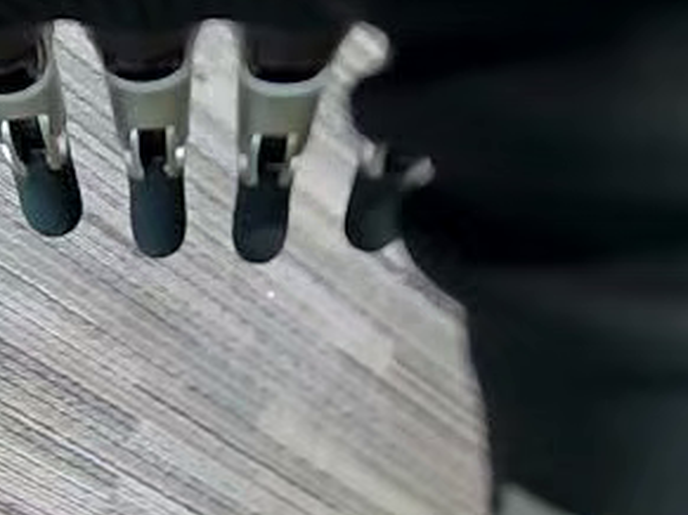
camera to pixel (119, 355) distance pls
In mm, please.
495 mm

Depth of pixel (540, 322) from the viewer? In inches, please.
1.9 in

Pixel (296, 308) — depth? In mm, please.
589 mm

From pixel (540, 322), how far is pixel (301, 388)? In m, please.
0.538 m

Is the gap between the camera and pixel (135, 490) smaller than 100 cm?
yes

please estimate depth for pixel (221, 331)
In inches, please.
21.4 in

